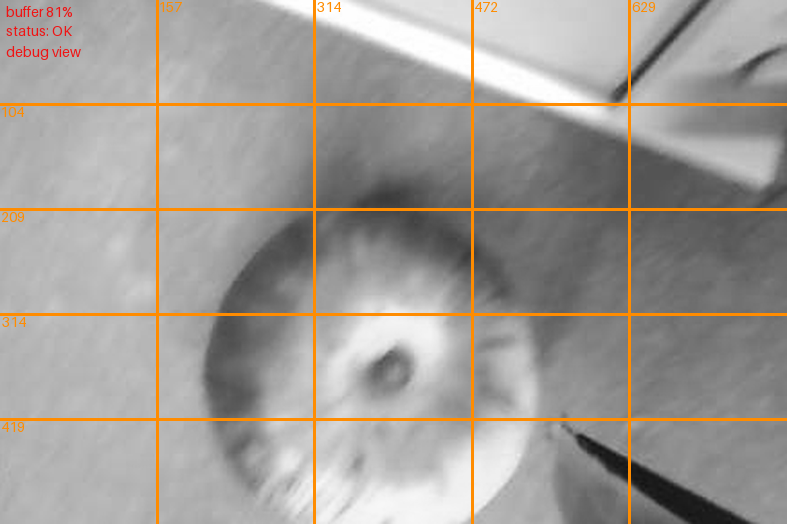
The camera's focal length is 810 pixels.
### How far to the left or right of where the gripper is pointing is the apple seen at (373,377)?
1.8 centimetres right.

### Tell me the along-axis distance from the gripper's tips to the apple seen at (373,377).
3.1 centimetres.

